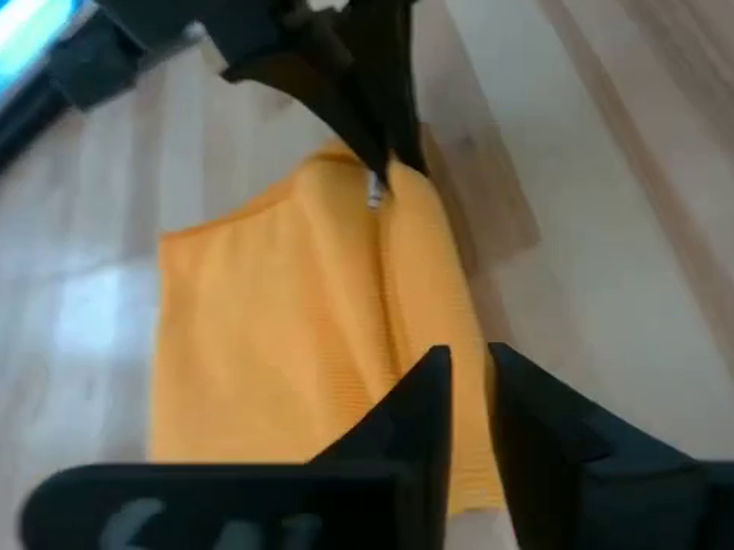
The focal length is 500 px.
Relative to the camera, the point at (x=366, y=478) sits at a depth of 35 millimeters.
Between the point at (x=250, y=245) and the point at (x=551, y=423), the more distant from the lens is the point at (x=250, y=245).
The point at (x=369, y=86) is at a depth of 179 millimeters.
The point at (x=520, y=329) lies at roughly 163 millimeters from the camera.
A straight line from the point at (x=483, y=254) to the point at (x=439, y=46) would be 113 millimeters long.
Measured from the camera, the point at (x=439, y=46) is 232 millimeters away.
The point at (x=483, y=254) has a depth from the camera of 181 millimeters.
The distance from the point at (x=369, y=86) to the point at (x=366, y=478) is 166 millimeters.
